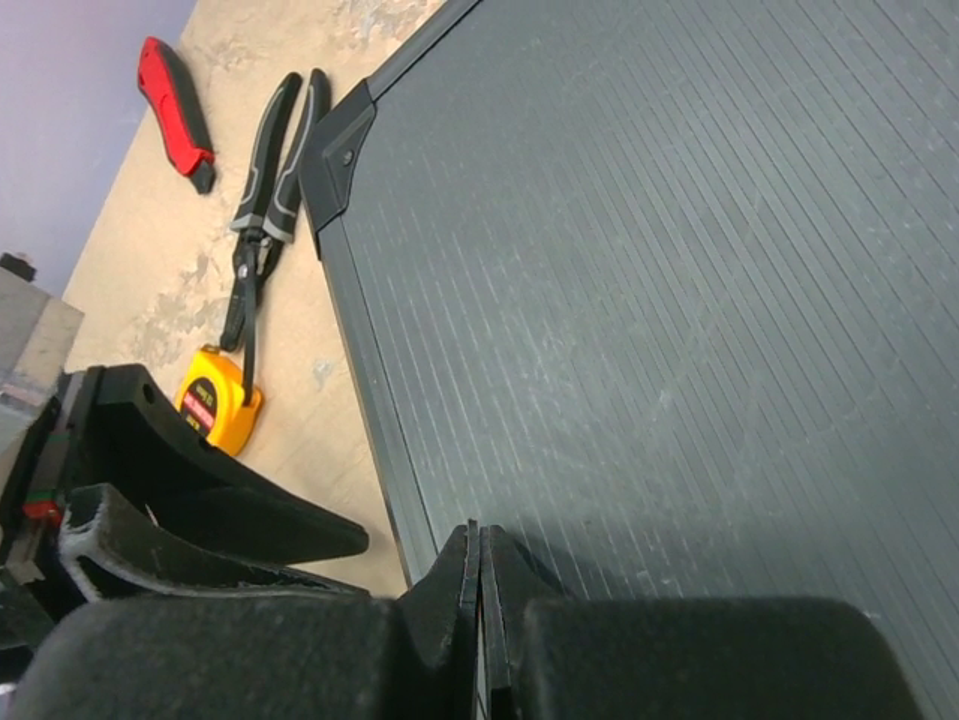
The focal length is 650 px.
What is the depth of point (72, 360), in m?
0.540
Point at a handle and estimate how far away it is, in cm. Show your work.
Location: (258, 191)
Edges: (248, 229), (282, 81)
Size in the image = sqrt((282 - 248)**2 + (229 - 81)**2) = 152 px
Real size ~ 9.6 cm
Depth = focal length * real size / size in the image = 650 * 9.6 / 152 = 41.1 cm
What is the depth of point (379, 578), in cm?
30.7
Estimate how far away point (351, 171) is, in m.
0.209
